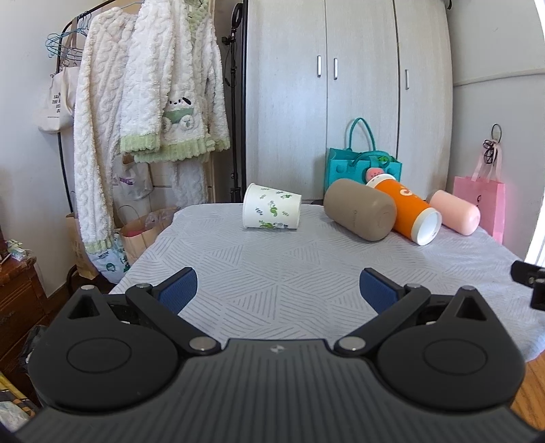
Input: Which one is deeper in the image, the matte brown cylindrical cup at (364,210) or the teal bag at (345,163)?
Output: The farther one is the teal bag.
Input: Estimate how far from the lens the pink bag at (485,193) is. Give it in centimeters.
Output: Its depth is about 77 cm.
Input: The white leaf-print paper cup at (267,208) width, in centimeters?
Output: Best guess: 8 cm.
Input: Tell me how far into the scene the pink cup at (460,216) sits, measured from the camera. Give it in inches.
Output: Roughly 15 in.
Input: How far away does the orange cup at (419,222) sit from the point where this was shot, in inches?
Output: Approximately 13 in.
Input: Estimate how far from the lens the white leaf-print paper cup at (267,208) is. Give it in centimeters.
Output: It's 37 cm away.
